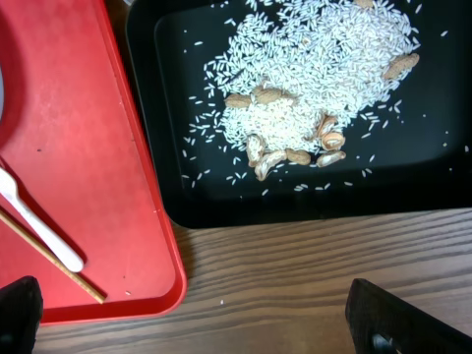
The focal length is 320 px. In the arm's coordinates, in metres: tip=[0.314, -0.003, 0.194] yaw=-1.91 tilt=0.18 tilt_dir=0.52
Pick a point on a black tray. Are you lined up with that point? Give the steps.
Black tray: at (429, 177)
Spot straight below the gripper: (226, 147)
Error right in the image ≈ 0.169 m
Error up in the image ≈ -0.019 m
Image right, in the arm's axes = (cos(yaw), sin(yaw)) = (cos(-1.91), sin(-1.91)) = (-0.333, -0.943)
Image up, in the arm's axes = (-sin(yaw), cos(yaw)) = (0.943, -0.333)
Move = error right × image right + error up × image up = 0.169 × (-0.333, -0.943) + (-0.019) × (0.943, -0.333) = (-0.074, -0.153) m
Target = tip + move = (0.314, -0.003) + (-0.074, -0.153) = (0.240, -0.156) m
Distance to move = √((-0.074)² + (-0.153)²) = 0.170 m
Lined up (within 0.02 m)? 0.170 ≥ 0.02, so no
